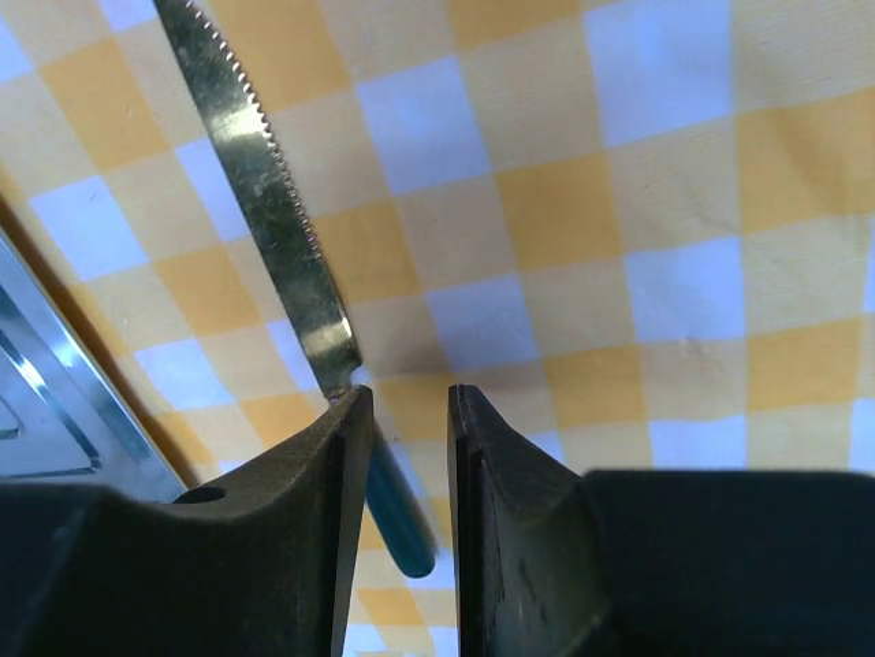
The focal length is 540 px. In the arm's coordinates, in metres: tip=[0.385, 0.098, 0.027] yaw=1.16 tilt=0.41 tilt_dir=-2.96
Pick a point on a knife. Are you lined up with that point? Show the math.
Knife: at (248, 149)
Going straight down, the gripper lands at: (418, 372)
Offset right in the picture ≈ -0.042 m
Offset up in the picture ≈ 0.061 m
Picture right, in the arm's axes = (cos(yaw), sin(yaw)) = (cos(1.16), sin(1.16)) = (0.399, 0.917)
Picture up, in the arm's axes = (-sin(yaw), cos(yaw)) = (-0.917, 0.399)
Move = offset right * picture right + offset up * picture up = -0.042 * (0.399, 0.917) + 0.061 * (-0.917, 0.399) = (-0.073, -0.014) m
New position = tip + move = (0.385, 0.098) + (-0.073, -0.014) = (0.312, 0.084) m
Length of the move = sqrt((-0.073)^2 + (-0.014)^2) = 0.074 m
Lined up (within 0.02 m)? 0.074 >= 0.02, so no
